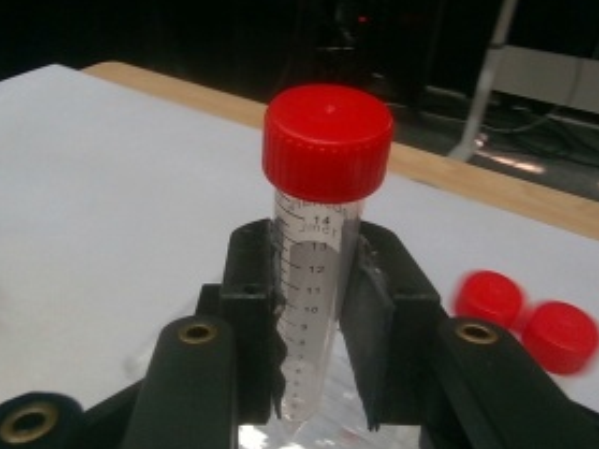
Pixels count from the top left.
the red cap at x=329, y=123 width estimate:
0.018 m
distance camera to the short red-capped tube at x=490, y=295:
0.147 m
